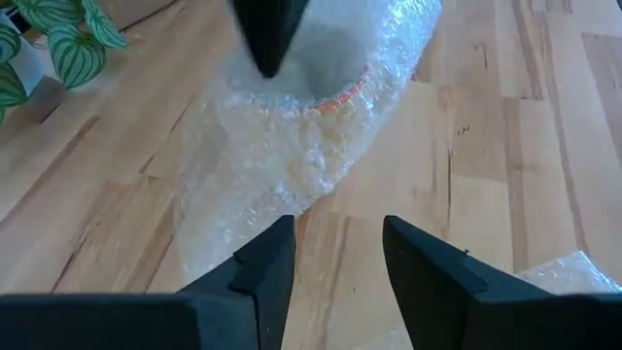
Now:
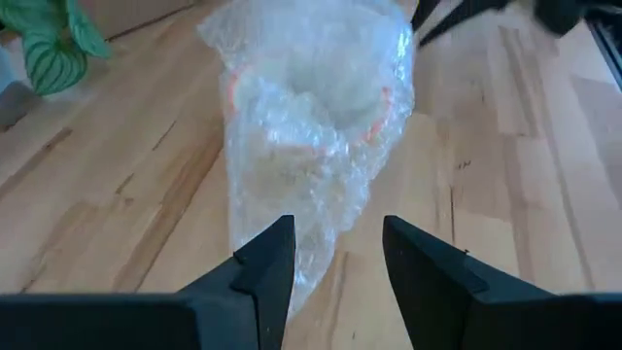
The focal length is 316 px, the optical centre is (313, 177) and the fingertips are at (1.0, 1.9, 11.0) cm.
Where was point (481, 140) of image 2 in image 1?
[482, 105]
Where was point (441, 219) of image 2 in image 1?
[438, 185]
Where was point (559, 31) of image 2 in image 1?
out of view
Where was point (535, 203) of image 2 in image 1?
[533, 165]
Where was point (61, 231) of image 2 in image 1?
[96, 210]
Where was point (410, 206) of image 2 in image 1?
[408, 174]
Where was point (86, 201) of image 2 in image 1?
[115, 182]
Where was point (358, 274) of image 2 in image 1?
[359, 236]
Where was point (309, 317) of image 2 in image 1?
[313, 273]
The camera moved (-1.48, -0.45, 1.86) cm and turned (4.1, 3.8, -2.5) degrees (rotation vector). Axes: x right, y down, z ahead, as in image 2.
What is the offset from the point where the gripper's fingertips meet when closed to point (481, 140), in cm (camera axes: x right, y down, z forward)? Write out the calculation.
Match in image 1: (482, 105)
Lens distortion: small
Corrected for the turn = (482, 105) rotated by (-4.1, -3.8, 2.5) degrees = (456, 137)
Shift in x = 456 - 481 = -25 px
Pixels from centre = 456 - 313 = 143 px
Depth = (focal length · move right - pixels from centre · move ahead) / shift = (316 · (-1.48) - 143 · 1.86) / (-25) = (-467.68 - 265.98) / (-25) = -733.66 / (-25) = 29.3 cm
Right of the camera ≈ 15.7 cm
Down from the camera ≈ -3.5 cm
Offset = (right, down, depth) - fingertips = (15.7, -3.5, 29.3) - (1.0, 1.9, 11.0) = (14.7, -5.4, 18.3) cm
Between the fingers? no
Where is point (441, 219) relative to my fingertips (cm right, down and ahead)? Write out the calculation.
Match in image 1: (438, 185)
Lens distortion: small
Corrected for the turn = (438, 185) rotated by (-4.1, -3.8, 2.5) degrees = (414, 212)
Shift in x = 414 - 441 = -27 px
Pixels from centre = 414 - 313 = 101 px
Depth = (focal length · move right - pixels from centre · move ahead) / shift = (316 · (-1.48) - 101 · 1.86) / (-27) = (-467.68 - 187.86) / (-27) = -655.54 / (-27) = 24.3 cm
Right of the camera = (x - centre x) · depth / focal length = (441 - 313) · 24.3 / 316 = 9.8 cm
Down from the camera = (y - centre y) · depth / focal length = (219 - 177) · 24.3 / 316 = 3.2 cm
Offset = (right, down, depth) - fingertips = (9.8, 3.2, 24.3) - (1.0, 1.9, 11.0) = (8.8, 1.3, 13.3) cm
Between the fingers? no
